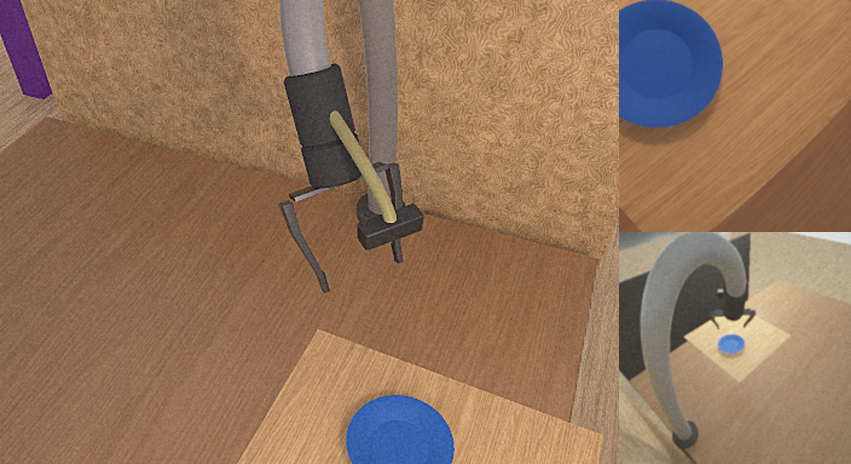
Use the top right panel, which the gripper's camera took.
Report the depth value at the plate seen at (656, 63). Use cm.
31.6 cm.
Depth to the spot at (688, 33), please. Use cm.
32.2 cm.
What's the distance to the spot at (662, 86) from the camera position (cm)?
31.7 cm.
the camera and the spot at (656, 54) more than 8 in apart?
Yep.
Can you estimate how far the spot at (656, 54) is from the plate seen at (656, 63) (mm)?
10 mm.
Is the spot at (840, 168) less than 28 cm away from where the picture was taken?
Nope.
